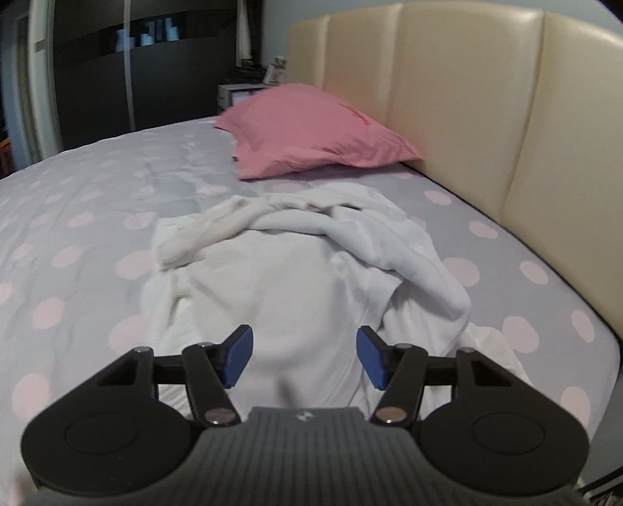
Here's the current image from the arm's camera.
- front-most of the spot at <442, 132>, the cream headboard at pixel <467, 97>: cream headboard at pixel <467, 97>
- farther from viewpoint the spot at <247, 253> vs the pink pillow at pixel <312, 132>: pink pillow at pixel <312, 132>
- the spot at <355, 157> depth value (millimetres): 688
